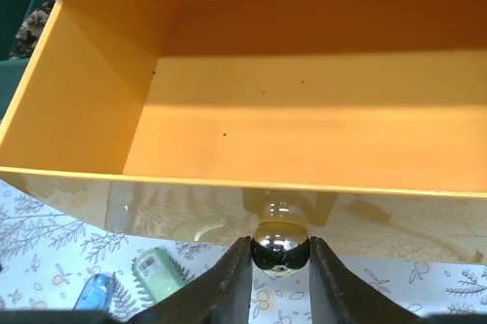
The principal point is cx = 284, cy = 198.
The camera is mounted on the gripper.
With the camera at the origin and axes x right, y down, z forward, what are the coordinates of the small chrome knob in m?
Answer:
(-0.001, 0.016, 0.137)
